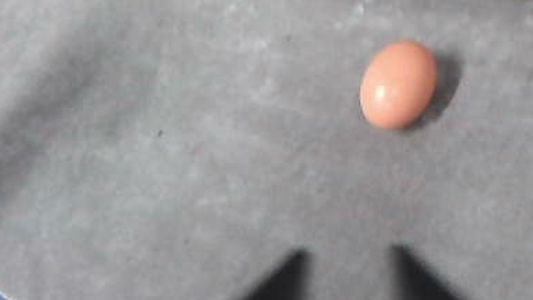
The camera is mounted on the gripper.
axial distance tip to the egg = 241 millimeters
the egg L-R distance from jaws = 28 millimeters right
